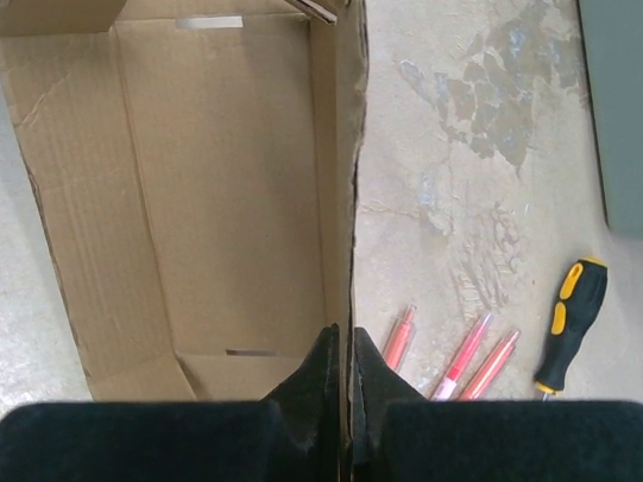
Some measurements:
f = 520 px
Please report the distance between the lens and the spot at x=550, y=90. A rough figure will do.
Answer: 37 cm
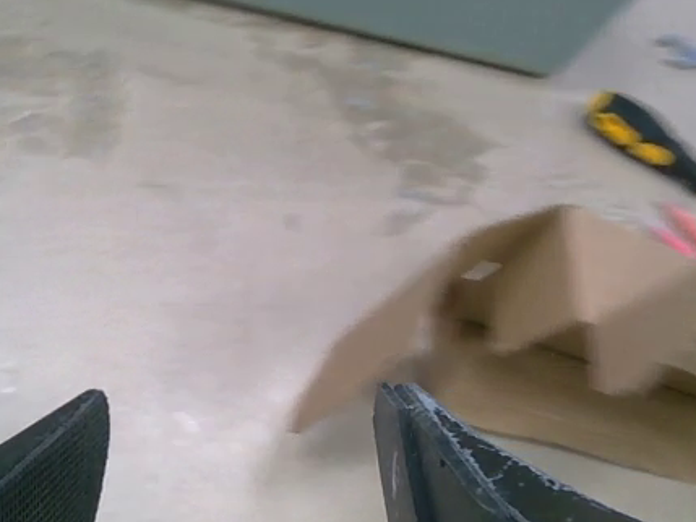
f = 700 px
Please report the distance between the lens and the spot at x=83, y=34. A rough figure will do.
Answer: 38 cm
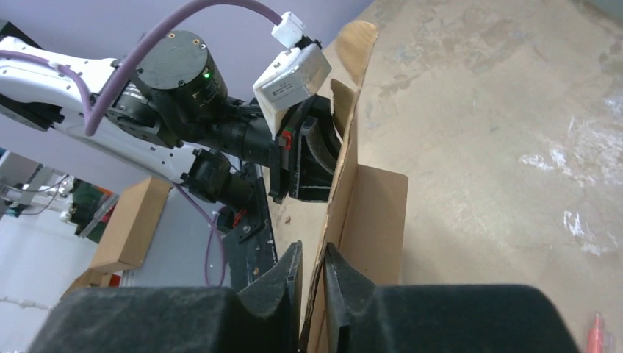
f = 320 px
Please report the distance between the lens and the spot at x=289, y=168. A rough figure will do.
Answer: 30 cm
